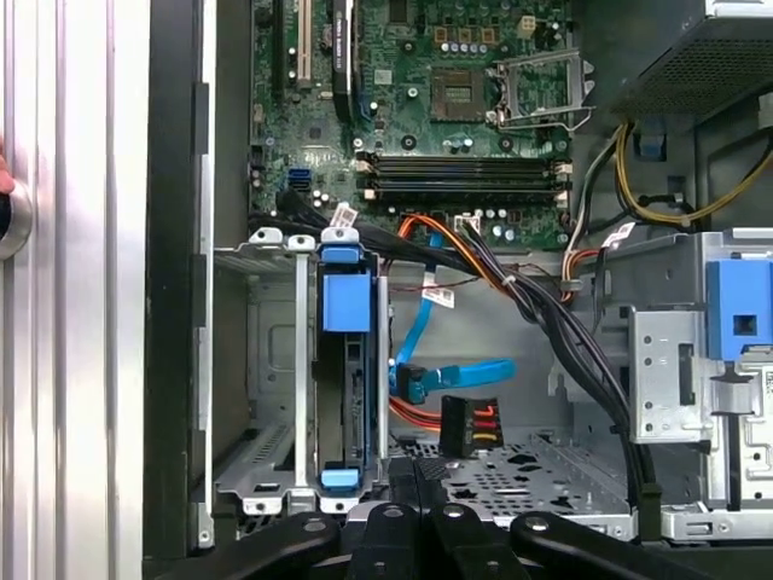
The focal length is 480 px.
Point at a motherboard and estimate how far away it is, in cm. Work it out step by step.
Pixel: (459, 109)
Edges: (252, 120), (571, 126)
Span in the image = sqrt((571 - 252)**2 + (126 - 120)**2) = 319 px
True span ~ 23.9 cm
Depth = focal length * true span / span in the image = 480 * 23.9 / 319 = 36.0 cm
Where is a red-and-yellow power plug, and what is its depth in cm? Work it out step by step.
Pixel: (468, 424)
Edges: (470, 457), (473, 399)
Span in the image = sqrt((473 - 470)**2 + (457 - 399)**2) = 58 px
True span ~ 2.3 cm
Depth = focal length * true span / span in the image = 480 * 2.3 / 58 = 19.0 cm
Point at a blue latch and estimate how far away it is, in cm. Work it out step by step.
Pixel: (737, 309)
Edges: (739, 259), (739, 353)
Span in the image = 353 - 259 = 94 px
True span ~ 4.2 cm
Depth = focal length * true span / span in the image = 480 * 4.2 / 94 = 21.4 cm
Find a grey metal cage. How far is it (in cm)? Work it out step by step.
Pixel: (689, 351)
Edges: (684, 235), (684, 540)
Span in the image = 540 - 235 = 305 px
True span ~ 14.1 cm
Depth = focal length * true span / span in the image = 480 * 14.1 / 305 = 22.2 cm
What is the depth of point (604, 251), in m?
0.30
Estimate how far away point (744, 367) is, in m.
0.22
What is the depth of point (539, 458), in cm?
32.9
